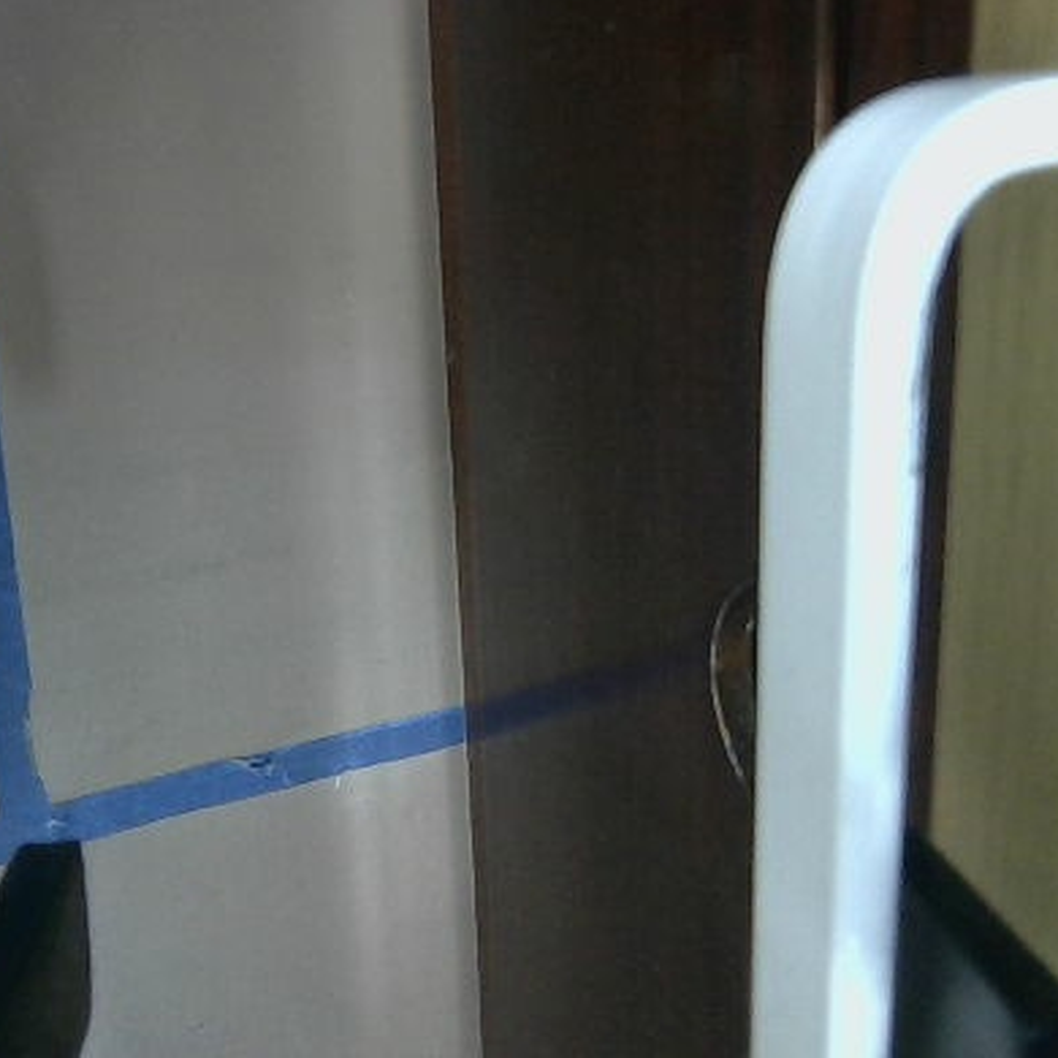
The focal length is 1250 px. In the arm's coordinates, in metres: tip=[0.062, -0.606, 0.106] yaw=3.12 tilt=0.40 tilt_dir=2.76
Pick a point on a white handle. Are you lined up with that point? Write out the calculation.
White handle: at (883, 202)
Where the gripper would land: (227, 570)
Gap right in the picture ≈ 0.016 m
Gap up in the picture ≈ 0.086 m
Picture right, in the arm's axes = (cos(yaw), sin(yaw)) = (cos(3.12), sin(3.12)) = (-1.000, 0.022)
Picture up, in the arm's axes = (-sin(yaw), cos(yaw)) = (-0.022, -1.000)
Move = gap right · picture right + gap up · picture up = 0.016 · (-1.000, 0.022) + 0.086 · (-0.022, -1.000) = (-0.018, -0.086) m
New position = tip + move = (0.062, -0.606) + (-0.018, -0.086) = (0.044, -0.692) m
Length of the move = √((-0.018)² + (-0.086)²) = 0.088 m
Lined up (within 0.02 m)? 0.088 ≥ 0.02, so no
